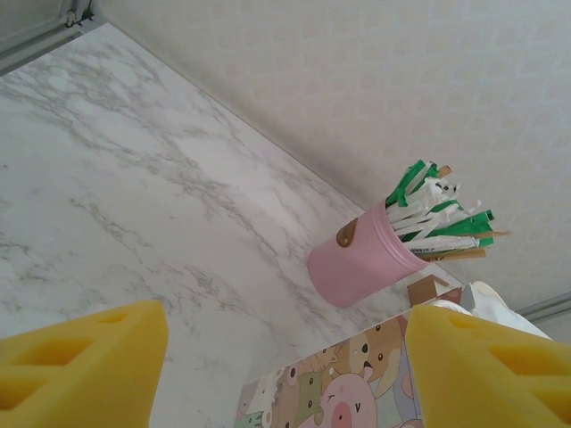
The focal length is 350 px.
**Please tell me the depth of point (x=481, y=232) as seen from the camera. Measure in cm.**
39.7 centimeters

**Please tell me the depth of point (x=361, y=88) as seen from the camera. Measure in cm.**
58.6 centimeters

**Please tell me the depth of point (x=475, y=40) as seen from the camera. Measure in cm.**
50.6 centimeters

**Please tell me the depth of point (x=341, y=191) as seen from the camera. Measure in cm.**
72.1 centimeters

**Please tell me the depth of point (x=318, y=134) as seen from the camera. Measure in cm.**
66.2 centimeters

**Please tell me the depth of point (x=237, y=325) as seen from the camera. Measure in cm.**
40.7 centimeters

